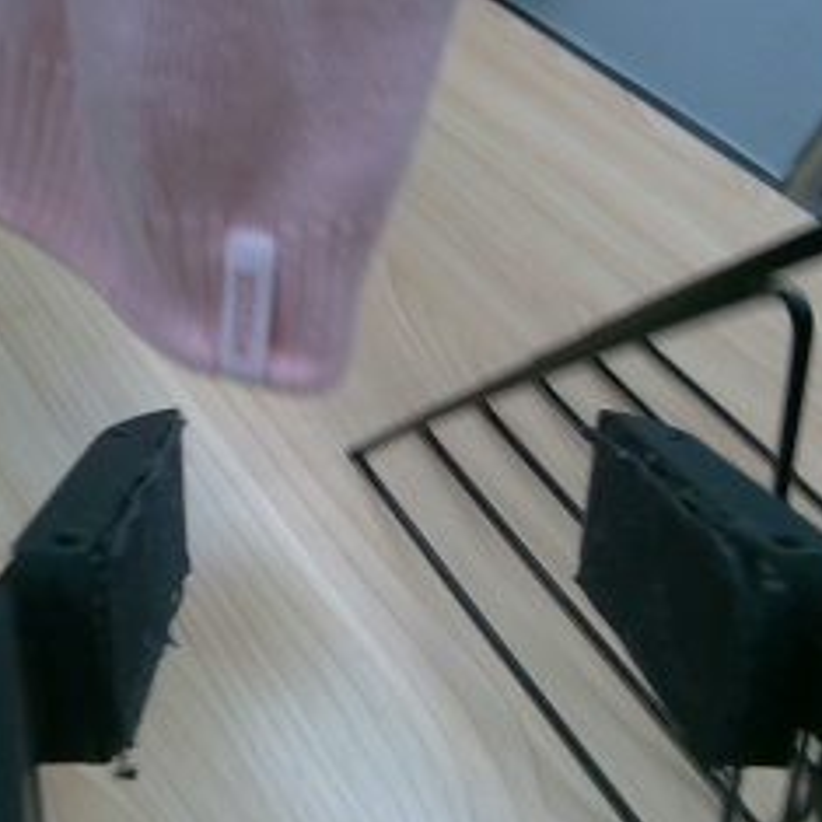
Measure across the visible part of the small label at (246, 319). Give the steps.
Real size ≈ 2.9 cm
Opposite edges: (243, 375), (251, 232)
Apparent size = √((251 − 243)² + (375 − 232)²) = 143 px
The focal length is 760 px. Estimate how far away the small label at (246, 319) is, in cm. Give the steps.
Depth = focal length × real size ÷ apparent size = 760 × 2.9 ÷ 143 = 15.4 cm
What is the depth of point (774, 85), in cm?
127.8
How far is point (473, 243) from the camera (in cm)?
39.5
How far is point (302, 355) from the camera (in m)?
0.155
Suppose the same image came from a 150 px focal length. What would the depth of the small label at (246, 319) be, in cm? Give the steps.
Depth = focal length × real size ÷ apparent size = 150 × 2.9 ÷ 143 = 3.0 cm
